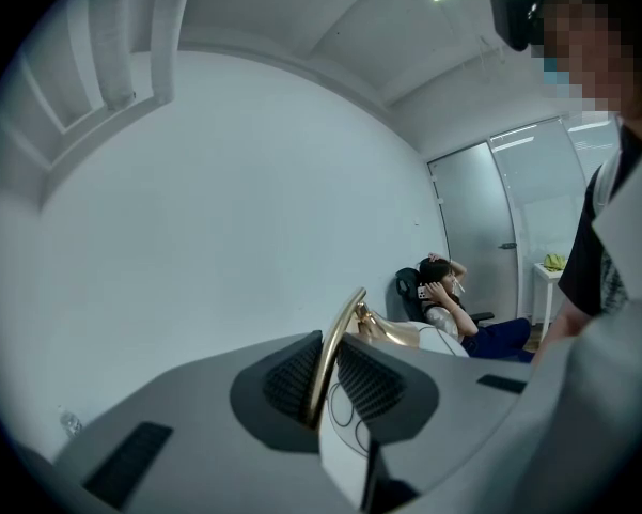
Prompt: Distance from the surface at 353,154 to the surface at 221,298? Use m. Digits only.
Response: 1.198

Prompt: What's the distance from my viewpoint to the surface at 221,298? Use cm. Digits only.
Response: 49.9

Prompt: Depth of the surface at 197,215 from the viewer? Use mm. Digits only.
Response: 470

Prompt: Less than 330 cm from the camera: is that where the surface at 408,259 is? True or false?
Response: true

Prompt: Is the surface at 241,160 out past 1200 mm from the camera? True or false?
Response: false

